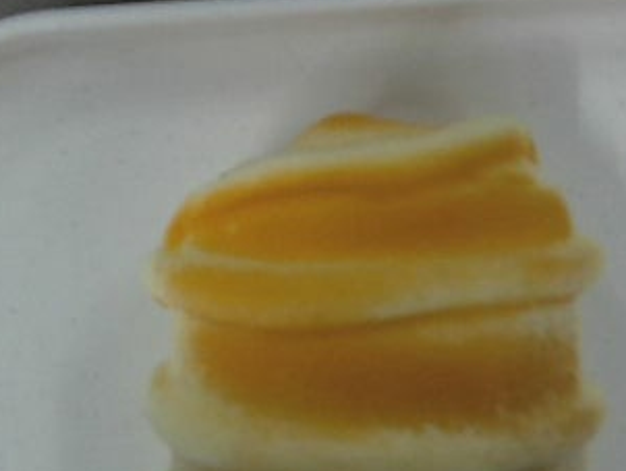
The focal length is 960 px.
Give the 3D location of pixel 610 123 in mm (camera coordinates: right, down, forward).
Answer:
(48, -18, 156)

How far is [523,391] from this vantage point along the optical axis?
0.442 ft

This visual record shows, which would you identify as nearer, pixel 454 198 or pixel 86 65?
pixel 454 198

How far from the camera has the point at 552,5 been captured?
0.151 m

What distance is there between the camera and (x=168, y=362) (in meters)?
0.142

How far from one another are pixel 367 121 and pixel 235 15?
0.086 feet

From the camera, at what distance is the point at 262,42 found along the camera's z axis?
0.153m

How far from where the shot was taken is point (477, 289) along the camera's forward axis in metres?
0.132

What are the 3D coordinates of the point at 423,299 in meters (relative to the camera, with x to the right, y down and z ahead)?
(0.015, 0.009, 0.131)

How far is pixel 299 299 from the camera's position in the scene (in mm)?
130

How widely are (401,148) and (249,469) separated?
49 millimetres

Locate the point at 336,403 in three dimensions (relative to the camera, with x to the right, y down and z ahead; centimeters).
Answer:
(0.3, 2.3, 13.2)

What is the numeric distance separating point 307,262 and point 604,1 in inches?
2.52

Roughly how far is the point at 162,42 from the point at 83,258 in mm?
39

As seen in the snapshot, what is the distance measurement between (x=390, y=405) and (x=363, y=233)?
24 mm

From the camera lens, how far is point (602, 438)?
0.168 metres

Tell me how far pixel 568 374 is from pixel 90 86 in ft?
0.283

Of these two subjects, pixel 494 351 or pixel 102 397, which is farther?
pixel 102 397

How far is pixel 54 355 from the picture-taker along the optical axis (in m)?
0.165

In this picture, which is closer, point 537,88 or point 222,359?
point 222,359

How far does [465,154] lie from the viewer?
134 mm
